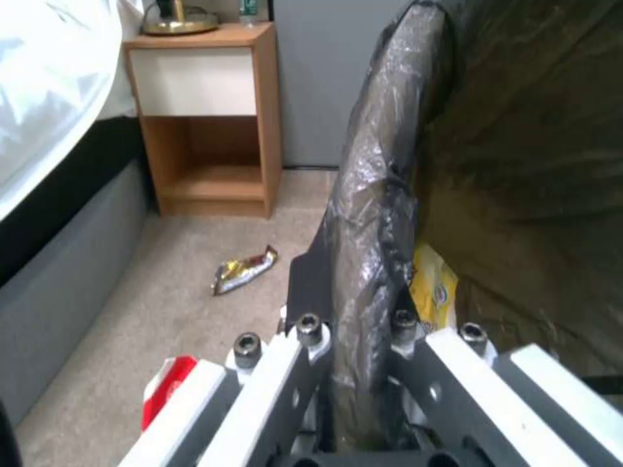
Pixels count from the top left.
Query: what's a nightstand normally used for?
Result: It holds things like a lamp or a drink within reach of the bed.
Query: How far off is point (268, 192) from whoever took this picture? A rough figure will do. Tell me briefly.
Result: Point (268, 192) sits about 106cm away.
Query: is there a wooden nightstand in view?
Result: Yes, there is
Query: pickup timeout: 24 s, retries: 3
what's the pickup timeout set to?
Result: 24 s
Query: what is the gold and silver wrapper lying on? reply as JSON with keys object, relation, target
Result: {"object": "gold and silver wrapper", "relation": "on", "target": "floor"}
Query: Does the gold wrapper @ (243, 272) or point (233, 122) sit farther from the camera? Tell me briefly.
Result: That's point (233, 122).
